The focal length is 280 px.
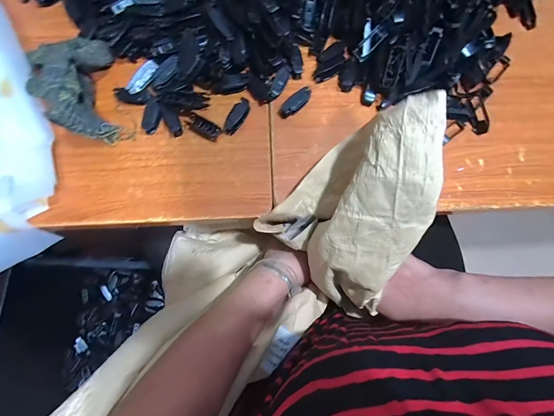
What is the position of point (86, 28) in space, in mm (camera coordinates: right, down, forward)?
(-266, -250, 390)

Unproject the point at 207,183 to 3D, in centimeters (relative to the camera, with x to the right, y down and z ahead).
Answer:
(-8.8, -3.1, 35.7)

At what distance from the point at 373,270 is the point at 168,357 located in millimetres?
217

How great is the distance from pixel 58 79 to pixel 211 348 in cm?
32.8

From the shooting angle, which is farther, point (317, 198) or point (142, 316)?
point (142, 316)

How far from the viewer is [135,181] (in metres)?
0.358

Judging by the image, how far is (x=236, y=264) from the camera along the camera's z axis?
0.432 m

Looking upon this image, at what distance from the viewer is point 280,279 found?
34.1 centimetres

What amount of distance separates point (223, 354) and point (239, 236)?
0.657 ft

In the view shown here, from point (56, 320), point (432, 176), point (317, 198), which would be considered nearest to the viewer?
point (432, 176)

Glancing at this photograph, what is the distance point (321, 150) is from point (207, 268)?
9.29 inches

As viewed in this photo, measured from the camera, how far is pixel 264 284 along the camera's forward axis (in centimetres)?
33.2

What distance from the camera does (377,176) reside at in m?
0.253

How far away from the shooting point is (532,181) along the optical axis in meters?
0.360

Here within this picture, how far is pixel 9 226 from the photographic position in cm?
33.2

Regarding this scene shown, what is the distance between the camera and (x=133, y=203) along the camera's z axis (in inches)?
13.79

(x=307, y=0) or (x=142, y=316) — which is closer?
(x=307, y=0)

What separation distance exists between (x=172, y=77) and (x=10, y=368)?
822mm

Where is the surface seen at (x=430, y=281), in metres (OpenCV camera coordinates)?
(0.165, 0.079, 0.299)

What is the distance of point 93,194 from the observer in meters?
0.352

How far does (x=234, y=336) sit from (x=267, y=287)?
6.8cm

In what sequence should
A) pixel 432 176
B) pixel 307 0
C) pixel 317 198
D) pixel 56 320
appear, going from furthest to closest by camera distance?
pixel 56 320 > pixel 307 0 > pixel 317 198 > pixel 432 176

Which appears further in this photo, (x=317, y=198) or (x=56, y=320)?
(x=56, y=320)
